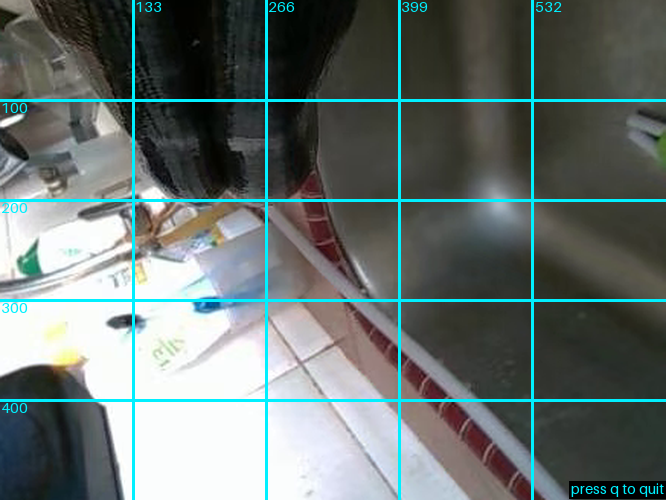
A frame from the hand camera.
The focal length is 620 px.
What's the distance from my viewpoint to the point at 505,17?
15.1 inches.
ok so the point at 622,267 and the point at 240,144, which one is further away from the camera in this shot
The point at 622,267.
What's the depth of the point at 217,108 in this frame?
2.8 inches.
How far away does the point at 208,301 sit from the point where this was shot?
18.1 inches.
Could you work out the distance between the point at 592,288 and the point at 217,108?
14.5 inches.
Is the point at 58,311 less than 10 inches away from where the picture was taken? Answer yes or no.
No.
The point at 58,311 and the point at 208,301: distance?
9.3 inches.
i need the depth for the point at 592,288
15.5 inches.
